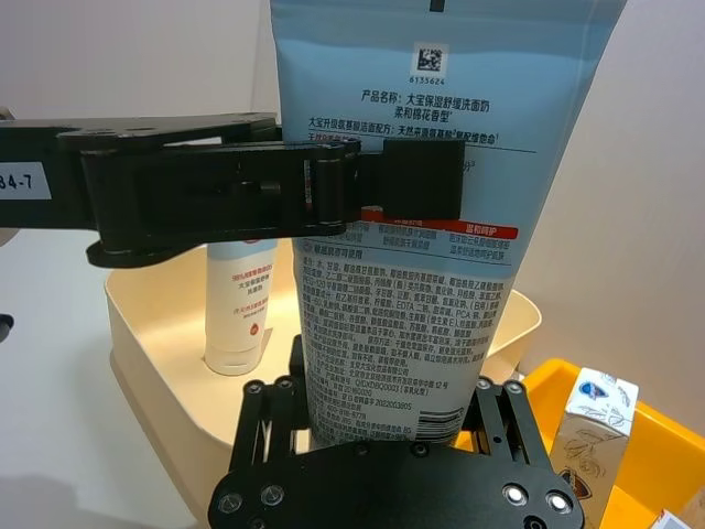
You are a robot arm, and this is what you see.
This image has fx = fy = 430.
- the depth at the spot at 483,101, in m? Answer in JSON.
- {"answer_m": 0.075}
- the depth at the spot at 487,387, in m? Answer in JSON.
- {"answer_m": 0.145}
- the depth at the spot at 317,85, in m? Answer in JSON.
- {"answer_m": 0.079}
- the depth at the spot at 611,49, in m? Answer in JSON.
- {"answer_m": 0.355}
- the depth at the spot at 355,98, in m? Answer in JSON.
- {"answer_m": 0.078}
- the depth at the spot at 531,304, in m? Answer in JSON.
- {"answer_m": 0.427}
